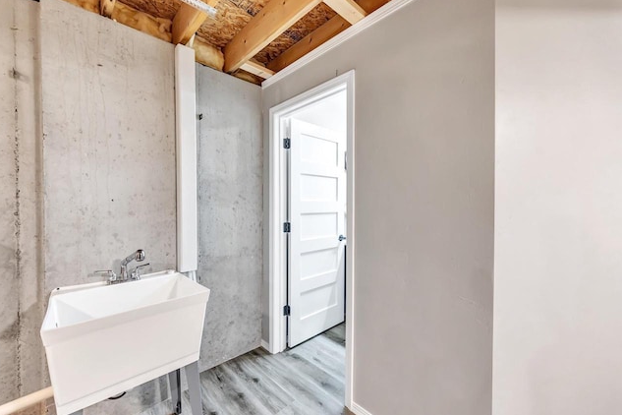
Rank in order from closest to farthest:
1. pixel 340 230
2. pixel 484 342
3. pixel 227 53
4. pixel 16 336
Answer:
pixel 484 342
pixel 16 336
pixel 227 53
pixel 340 230

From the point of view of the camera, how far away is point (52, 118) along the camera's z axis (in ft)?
4.64

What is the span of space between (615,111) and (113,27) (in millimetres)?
2657

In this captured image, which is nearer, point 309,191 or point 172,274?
point 172,274

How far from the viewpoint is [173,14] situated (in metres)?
1.81

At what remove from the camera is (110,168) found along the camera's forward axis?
1.59 meters

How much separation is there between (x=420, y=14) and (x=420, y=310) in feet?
4.93

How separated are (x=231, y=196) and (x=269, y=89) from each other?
99 centimetres

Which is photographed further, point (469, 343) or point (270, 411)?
point (270, 411)

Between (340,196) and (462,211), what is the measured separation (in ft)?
5.47

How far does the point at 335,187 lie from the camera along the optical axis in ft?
9.17

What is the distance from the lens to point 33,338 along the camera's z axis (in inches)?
56.1

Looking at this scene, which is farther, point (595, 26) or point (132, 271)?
point (132, 271)

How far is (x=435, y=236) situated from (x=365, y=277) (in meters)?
0.51

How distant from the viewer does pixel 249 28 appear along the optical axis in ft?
6.21

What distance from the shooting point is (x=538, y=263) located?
116cm

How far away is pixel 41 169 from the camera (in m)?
1.43

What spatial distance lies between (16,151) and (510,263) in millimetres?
2444

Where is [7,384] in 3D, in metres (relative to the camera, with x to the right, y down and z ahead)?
(-1.56, 0.90, 1.36)

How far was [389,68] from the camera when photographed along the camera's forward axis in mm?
1479

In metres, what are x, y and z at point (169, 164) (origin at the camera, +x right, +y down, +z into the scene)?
(-0.97, -0.29, 1.82)

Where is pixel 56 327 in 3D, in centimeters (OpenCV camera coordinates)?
(-97, 46, 102)

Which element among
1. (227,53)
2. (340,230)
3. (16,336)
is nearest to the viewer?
(16,336)
